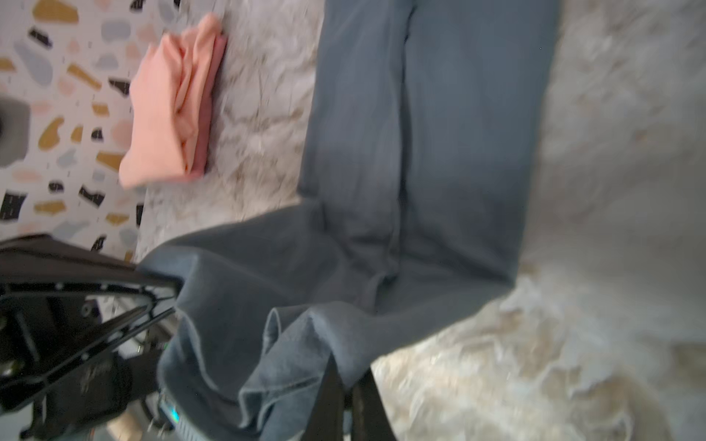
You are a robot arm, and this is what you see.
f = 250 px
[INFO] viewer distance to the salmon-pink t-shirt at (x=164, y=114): 0.372 metres
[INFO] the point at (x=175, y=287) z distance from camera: 0.141 metres
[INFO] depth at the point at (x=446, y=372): 0.198 metres
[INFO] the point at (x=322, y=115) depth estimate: 0.282 metres
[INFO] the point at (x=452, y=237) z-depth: 0.200 metres
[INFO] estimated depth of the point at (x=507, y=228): 0.184 metres
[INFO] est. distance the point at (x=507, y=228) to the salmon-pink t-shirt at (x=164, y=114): 0.464 metres
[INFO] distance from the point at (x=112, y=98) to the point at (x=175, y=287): 0.624 metres
